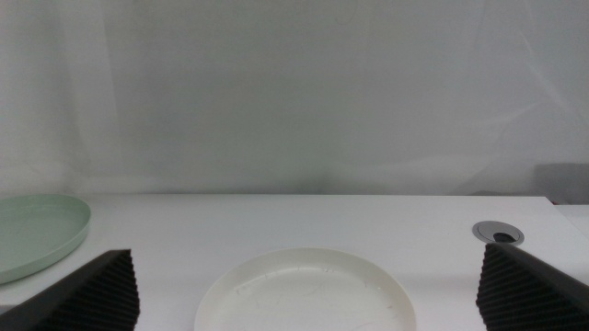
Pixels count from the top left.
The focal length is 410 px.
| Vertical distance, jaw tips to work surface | 0.19 m |
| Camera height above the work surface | 0.26 m |
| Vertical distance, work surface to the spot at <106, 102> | 0.14 m |
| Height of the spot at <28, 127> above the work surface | 0.10 m |
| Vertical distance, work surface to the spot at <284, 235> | 0.00 m |
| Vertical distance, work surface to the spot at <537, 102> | 0.13 m |
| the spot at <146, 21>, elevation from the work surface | 0.24 m |
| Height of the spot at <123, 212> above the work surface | 0.00 m |
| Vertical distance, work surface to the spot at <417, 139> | 0.08 m |
